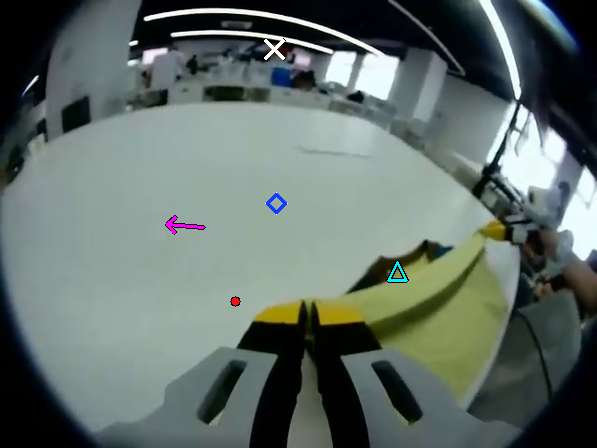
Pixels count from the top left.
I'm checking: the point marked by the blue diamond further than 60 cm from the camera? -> no
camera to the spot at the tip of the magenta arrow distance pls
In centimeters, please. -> 20.0 cm
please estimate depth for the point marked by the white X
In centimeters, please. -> 419.2 cm
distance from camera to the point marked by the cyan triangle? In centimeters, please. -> 22.7 cm
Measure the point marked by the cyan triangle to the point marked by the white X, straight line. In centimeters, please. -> 649.9 cm
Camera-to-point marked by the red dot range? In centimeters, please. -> 16.0 cm
